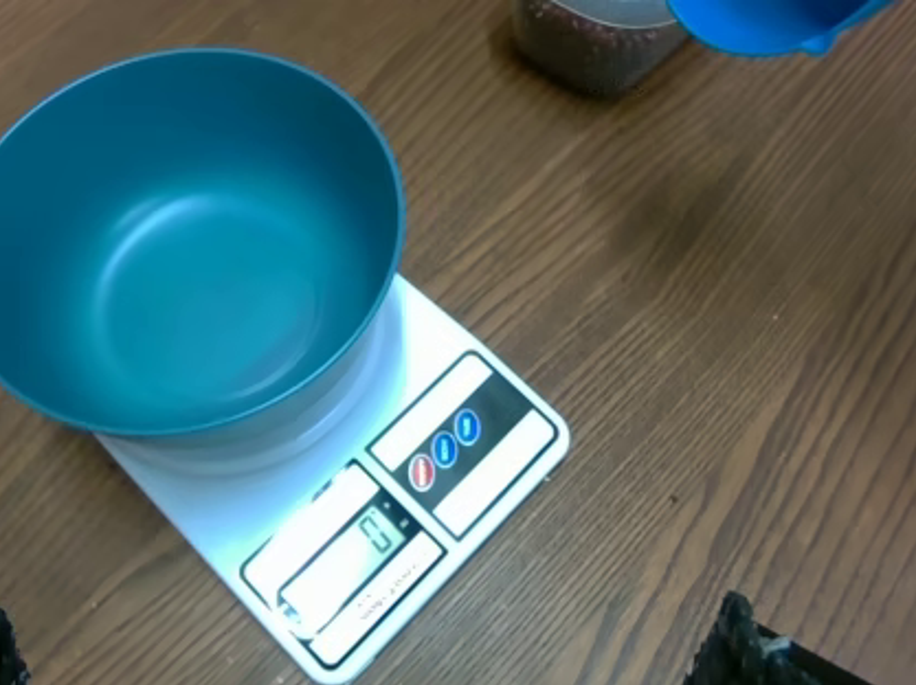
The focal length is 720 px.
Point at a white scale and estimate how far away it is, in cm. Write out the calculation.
Location: (334, 503)
Edge pixels: (213, 570), (473, 336)
Size in the image = √((473 - 213)² + (570 - 336)²) = 350 px
Physical size ≈ 15.1 cm
Distance = focal length · physical size / size in the image = 720 · 15.1 / 350 = 31.1 cm
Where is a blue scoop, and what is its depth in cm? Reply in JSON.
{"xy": [741, 34], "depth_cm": 24.8}
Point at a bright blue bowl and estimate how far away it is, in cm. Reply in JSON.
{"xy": [179, 233], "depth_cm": 33.0}
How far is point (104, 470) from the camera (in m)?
0.330
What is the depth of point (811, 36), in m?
0.240
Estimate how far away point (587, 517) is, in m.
0.312
